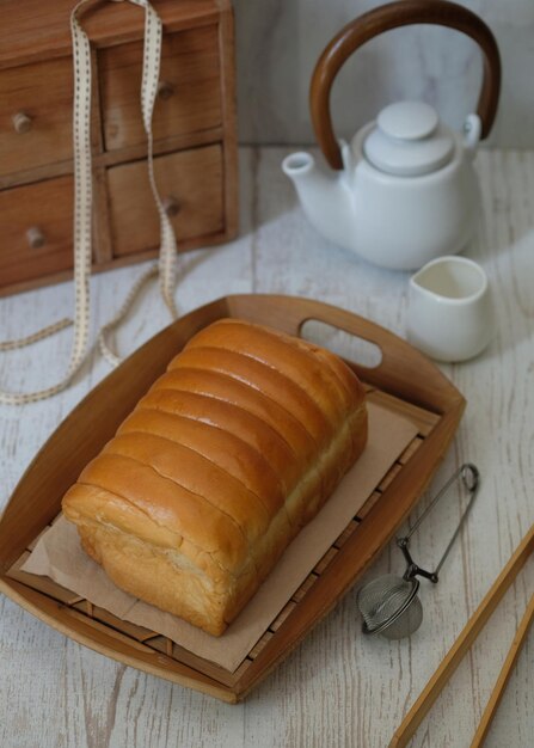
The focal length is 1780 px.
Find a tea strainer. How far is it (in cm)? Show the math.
Position in the image: (400, 593)
Edge pixels: (373, 633), (474, 466)
Apparent size = √((474 − 373)² + (633 − 466)²) = 195 px
Physical size ≈ 13.1 cm
Depth = focal length × physical size / apparent size = 1780 × 13.1 / 195 = 119.6 cm
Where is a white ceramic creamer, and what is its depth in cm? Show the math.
Position in the image: (450, 310)
Edge pixels: (449, 257), (450, 361)
Apparent size = √((450 − 449)² + (361 − 257)²) = 104 px
Physical size ≈ 7.9 cm
Depth = focal length × physical size / apparent size = 1780 × 7.9 / 104 = 135.2 cm
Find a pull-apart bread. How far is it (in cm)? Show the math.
Position in the image: (219, 470)
Edge pixels: (121, 587), (321, 350)
Apparent size = √((321 − 121)² + (587 − 350)²) = 310 px
Physical size ≈ 20.5 cm
Depth = focal length × physical size / apparent size = 1780 × 20.5 / 310 = 117.7 cm
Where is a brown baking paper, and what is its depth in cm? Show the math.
Position in the image: (280, 580)
Edge pixels: (97, 605), (416, 433)
Apparent size = √((416 − 97)² + (605 − 433)²) = 362 px
Physical size ≈ 24.5 cm
Depth = focal length × physical size / apparent size = 1780 × 24.5 / 362 = 120.5 cm
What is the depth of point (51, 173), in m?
1.361
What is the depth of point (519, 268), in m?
1.460
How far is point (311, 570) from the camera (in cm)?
120.8
